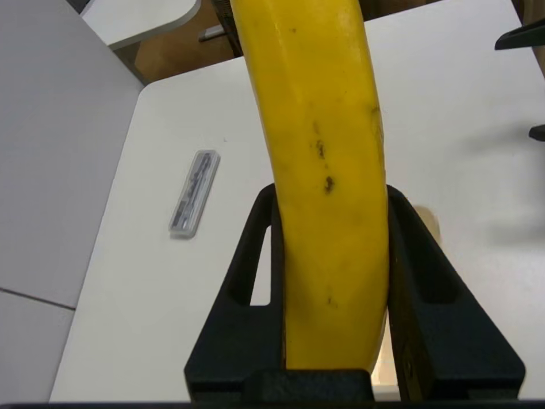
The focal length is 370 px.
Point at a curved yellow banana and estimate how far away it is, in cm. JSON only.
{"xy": [300, 30], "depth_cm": 8.5}
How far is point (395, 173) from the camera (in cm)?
42.4
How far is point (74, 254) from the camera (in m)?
0.503
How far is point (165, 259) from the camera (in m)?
0.478
